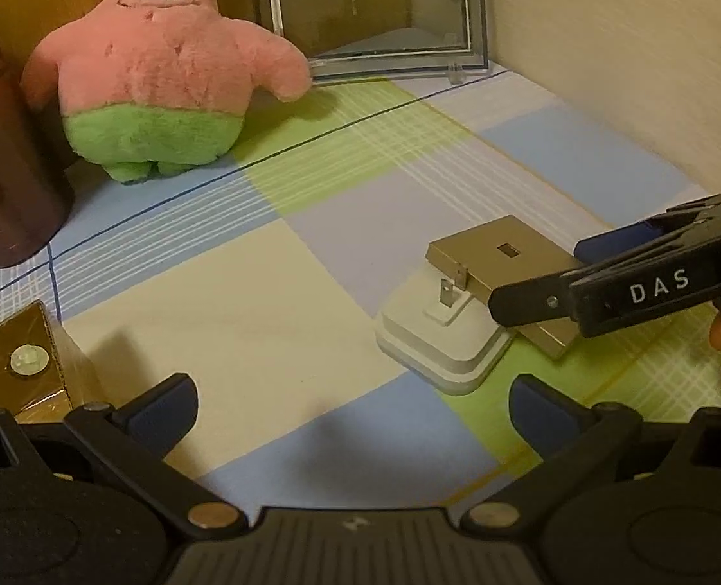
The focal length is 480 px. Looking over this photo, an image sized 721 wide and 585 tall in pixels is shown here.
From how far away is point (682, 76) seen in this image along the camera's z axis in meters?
0.29

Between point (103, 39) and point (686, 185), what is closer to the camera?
point (103, 39)

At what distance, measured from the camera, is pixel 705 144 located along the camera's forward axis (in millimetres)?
302

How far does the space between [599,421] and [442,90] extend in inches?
15.50

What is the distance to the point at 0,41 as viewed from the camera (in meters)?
0.28

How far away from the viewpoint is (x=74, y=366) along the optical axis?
0.21 meters

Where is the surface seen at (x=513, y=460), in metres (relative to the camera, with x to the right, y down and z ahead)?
(0.073, 0.081, 0.212)

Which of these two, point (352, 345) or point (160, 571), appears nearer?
point (160, 571)

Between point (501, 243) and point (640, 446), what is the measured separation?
0.20 m

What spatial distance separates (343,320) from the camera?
27.1 centimetres

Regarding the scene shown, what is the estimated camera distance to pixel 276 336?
266mm

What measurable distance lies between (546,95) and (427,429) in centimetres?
34.5

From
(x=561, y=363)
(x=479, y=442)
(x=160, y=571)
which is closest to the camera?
(x=160, y=571)

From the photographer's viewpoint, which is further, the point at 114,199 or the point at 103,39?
the point at 114,199

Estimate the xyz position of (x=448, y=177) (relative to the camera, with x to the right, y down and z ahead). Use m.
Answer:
(0.064, -0.084, 0.341)

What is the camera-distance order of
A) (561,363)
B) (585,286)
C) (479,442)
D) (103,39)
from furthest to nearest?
(103,39) → (561,363) → (479,442) → (585,286)

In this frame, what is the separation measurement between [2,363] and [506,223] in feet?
1.02

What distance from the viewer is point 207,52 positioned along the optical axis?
299 mm

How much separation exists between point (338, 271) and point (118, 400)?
0.15m

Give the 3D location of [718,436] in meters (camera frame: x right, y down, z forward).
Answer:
(0.072, 0.030, 0.073)

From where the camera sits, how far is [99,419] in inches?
3.53

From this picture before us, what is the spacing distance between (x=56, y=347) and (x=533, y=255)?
0.26 metres

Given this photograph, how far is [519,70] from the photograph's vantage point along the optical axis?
0.44 m
